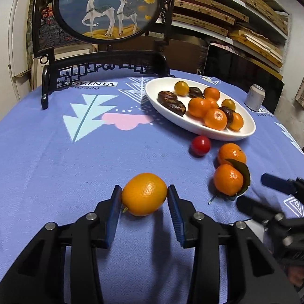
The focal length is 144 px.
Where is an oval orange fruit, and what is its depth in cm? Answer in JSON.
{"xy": [144, 194], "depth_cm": 10.9}
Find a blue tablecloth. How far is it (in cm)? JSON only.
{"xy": [53, 151], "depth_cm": 17.5}
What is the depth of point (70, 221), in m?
0.12
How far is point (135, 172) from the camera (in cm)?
17.0
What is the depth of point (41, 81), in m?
0.91
